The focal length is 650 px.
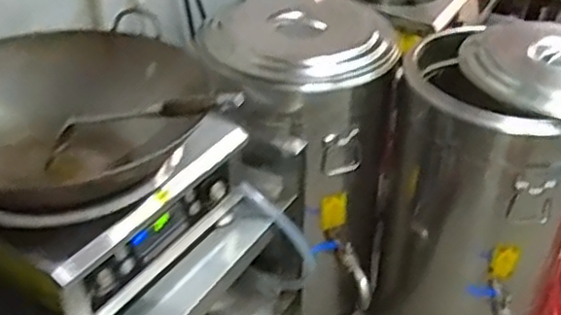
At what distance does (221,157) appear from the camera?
109.4 cm

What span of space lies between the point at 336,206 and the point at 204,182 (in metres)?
0.460

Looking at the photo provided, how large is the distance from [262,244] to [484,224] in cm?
48.6

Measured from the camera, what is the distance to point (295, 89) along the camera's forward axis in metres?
1.299

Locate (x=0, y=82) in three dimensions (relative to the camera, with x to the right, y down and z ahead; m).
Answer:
(-0.424, -0.114, 1.058)

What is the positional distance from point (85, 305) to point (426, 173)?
0.766m

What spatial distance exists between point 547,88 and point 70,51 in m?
0.889

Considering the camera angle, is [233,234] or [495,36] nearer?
[233,234]

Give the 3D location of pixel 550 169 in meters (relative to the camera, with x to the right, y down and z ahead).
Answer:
(0.521, 0.023, 1.212)

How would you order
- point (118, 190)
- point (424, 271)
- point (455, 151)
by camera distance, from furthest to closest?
point (424, 271)
point (455, 151)
point (118, 190)

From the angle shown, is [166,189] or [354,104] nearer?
[166,189]

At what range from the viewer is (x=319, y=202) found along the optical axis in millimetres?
1468

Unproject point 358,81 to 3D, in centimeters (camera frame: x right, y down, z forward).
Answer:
(16.1, -15.7, 134.2)

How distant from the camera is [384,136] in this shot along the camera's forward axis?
1494mm

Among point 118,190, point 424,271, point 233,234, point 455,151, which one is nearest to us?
point 118,190

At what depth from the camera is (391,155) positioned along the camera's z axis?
1521 mm

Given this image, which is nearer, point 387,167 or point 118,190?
point 118,190

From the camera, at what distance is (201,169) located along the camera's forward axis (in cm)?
107.1

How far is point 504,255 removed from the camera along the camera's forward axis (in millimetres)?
1326

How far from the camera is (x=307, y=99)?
1329 mm

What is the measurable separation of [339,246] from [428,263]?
21.0cm

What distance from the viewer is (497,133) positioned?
1.272 meters

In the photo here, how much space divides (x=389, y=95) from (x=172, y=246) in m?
0.602
